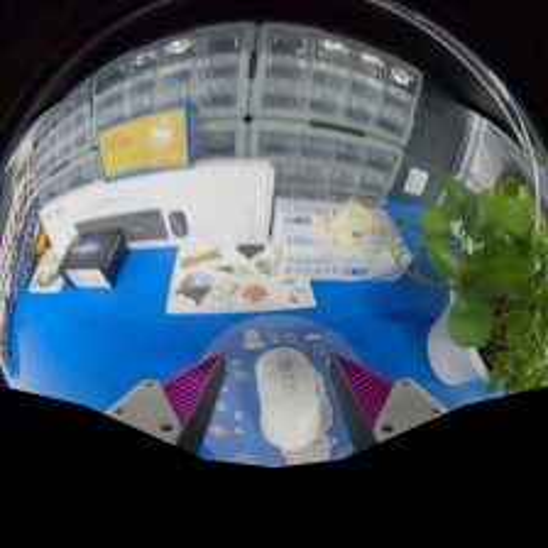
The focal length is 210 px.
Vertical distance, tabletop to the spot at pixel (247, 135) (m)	0.171
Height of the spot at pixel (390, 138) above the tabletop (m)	0.208
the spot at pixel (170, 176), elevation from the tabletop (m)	0.135
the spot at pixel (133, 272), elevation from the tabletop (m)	0.000
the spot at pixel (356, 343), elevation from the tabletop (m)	0.000
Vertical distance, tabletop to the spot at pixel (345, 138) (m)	0.184
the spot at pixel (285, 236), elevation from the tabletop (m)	0.068
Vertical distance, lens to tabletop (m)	0.251
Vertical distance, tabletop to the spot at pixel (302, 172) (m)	0.109
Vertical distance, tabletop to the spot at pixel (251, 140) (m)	0.163
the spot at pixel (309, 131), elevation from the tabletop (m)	0.184
